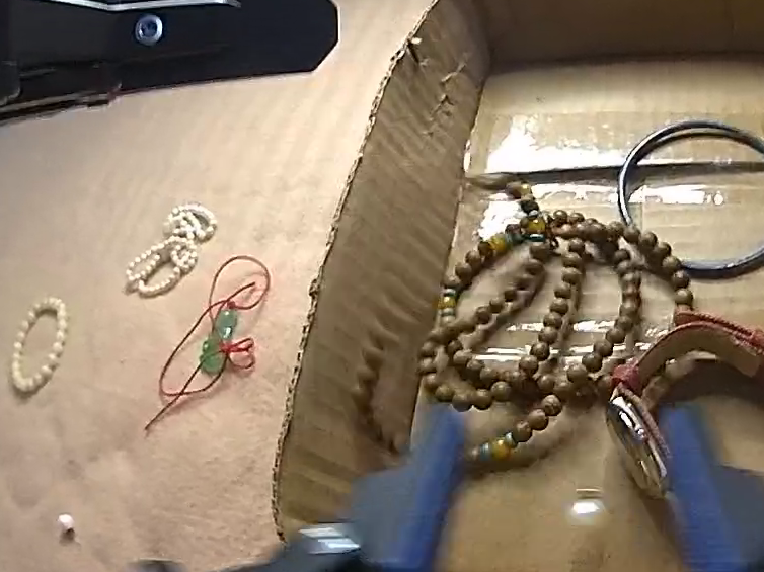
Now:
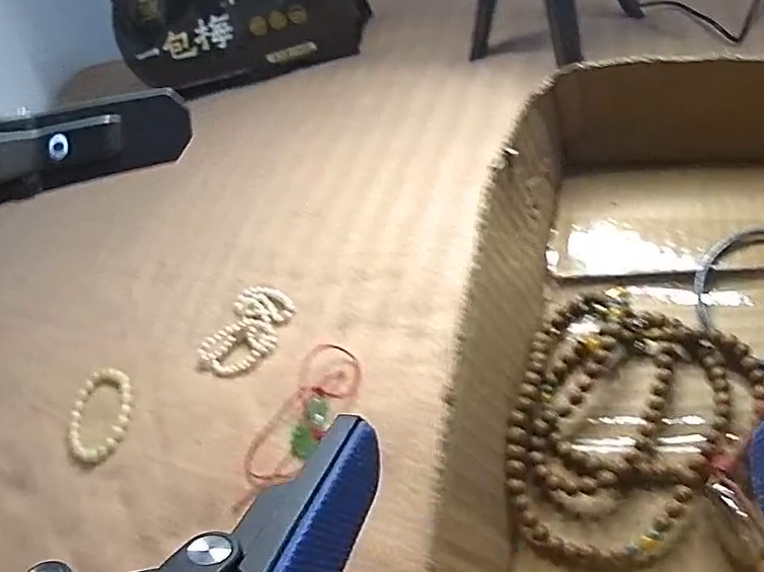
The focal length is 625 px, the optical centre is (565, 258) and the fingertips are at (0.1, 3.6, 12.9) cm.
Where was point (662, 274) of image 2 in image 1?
[583, 170]
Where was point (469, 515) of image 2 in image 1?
[333, 422]
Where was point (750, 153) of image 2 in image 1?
[693, 46]
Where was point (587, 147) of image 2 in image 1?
[516, 43]
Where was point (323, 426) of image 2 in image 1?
[231, 341]
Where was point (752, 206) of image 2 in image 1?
[690, 99]
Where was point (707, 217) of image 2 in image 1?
[640, 111]
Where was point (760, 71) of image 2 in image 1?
out of view
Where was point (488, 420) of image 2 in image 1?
[370, 323]
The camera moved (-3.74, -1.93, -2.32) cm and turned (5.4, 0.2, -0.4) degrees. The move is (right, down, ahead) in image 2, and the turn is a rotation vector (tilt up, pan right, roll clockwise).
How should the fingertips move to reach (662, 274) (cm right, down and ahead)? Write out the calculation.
Match in image 1: (583, 170)
Lens distortion: small
Without the rotation = (583, 170) rotated by (-5.4, -0.2, 0.4) degrees = (581, 230)
Parallax in x = 581 - 662 = -81 px
Pixels from centre = 581 - 565 = 16 px
Depth = (focal length * move right - pixels from centre * move ahead) / parallax = (625 * (-3.74) - 16 * (-2.32)) / (-81) = (-2337.5 - (-37.12)) / (-81) = -2300.38 / (-81) = 28.4 cm
Right of the camera = (x - centre x) * depth / focal length = (662 - 565) * 28.4 / 625 = 4.4 cm
Down from the camera = (y - centre y) * depth / focal length = (274 - 258) * 28.4 / 625 = 0.7 cm
Offset = (right, down, depth) - fingertips = (4.4, 0.7, 28.4) - (0.1, 3.6, 12.9) = (4.3, -2.9, 15.5) cm
Would the fingertips close on that exact spot? no
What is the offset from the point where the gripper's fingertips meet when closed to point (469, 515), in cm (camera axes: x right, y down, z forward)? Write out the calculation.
Match in image 1: (333, 422)
Lens distortion: large, but it mostly cancels out here
Without the rotation = (333, 422) rotated by (-5.4, -0.2, 0.4) degrees = (322, 485)
Parallax in x = 322 - 469 = -147 px
Pixels from centre = 322 - 565 = -243 px
Depth = (focal length * move right - pixels from centre * move ahead) / parallax = (625 * (-3.74) - (-243) * (-2.32)) / (-147) = (-2337.5 - 563.76) / (-147) = -2901.26 / (-147) = 19.7 cm
Right of the camera: about -3.2 cm
Down from the camera: about 8.7 cm
Offset = (right, down, depth) - fingertips = (-3.2, 8.7, 19.7) - (0.1, 3.6, 12.9) = (-3.3, 5.1, 6.8) cm
Would the fingertips close on that exact spot? no
